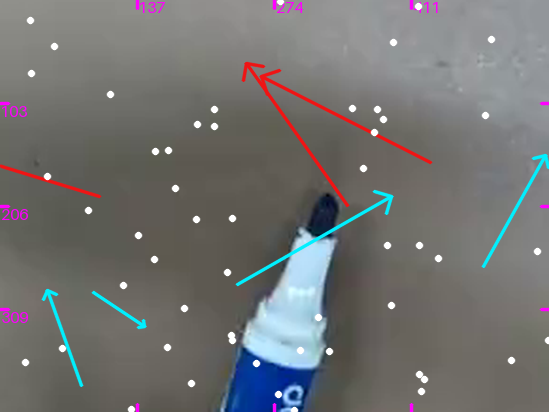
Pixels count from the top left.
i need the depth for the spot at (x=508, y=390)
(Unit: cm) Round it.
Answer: 13
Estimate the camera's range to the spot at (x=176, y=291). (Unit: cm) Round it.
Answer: 14
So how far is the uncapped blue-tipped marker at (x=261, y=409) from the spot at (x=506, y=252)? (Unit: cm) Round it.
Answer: 5
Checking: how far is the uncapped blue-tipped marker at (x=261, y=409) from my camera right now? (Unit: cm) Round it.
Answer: 13
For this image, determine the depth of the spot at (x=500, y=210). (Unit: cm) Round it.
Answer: 13
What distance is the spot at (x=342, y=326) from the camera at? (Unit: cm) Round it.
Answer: 14
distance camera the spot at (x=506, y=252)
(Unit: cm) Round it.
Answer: 13
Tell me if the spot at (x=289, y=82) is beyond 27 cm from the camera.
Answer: no
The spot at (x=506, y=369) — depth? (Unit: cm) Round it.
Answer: 13
